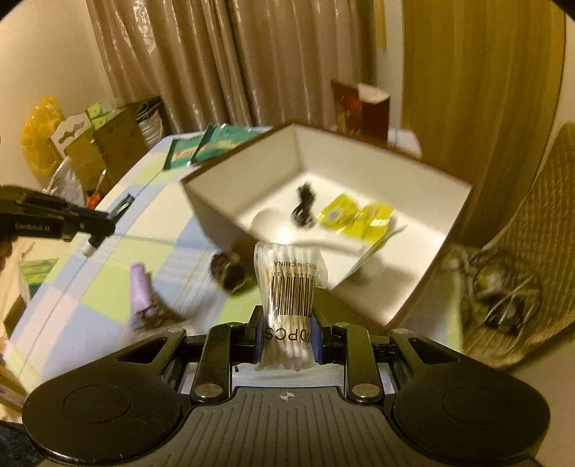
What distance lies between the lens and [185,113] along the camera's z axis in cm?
135.1

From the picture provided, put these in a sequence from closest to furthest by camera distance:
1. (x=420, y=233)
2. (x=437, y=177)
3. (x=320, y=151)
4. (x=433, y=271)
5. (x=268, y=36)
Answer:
(x=433, y=271) < (x=437, y=177) < (x=420, y=233) < (x=320, y=151) < (x=268, y=36)

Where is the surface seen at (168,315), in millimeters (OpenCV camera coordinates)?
(-156, 89, 322)

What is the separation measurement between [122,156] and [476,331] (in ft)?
5.02

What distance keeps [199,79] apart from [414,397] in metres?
1.56

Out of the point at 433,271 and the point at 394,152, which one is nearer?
the point at 433,271

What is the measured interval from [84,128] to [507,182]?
1.82m

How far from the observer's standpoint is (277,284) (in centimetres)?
13.0

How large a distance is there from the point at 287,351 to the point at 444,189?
0.32 m

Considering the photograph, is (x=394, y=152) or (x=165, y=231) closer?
(x=394, y=152)

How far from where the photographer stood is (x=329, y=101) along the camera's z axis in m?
1.20

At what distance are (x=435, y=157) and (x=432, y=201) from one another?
1.096 ft

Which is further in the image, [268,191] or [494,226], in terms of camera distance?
[494,226]

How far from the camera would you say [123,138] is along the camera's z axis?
104.2 cm

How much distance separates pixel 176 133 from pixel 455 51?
1510 millimetres

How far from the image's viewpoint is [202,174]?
0.37m

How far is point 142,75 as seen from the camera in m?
1.18

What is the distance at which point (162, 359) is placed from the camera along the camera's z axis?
6.6cm

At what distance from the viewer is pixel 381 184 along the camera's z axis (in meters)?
0.40

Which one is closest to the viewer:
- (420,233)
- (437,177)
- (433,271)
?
(433,271)

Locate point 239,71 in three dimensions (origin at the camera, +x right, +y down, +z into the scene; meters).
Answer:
(-0.229, -0.896, 1.113)

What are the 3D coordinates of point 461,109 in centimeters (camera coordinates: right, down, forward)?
(40.9, -32.4, 45.2)

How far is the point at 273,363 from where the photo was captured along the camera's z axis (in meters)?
0.12
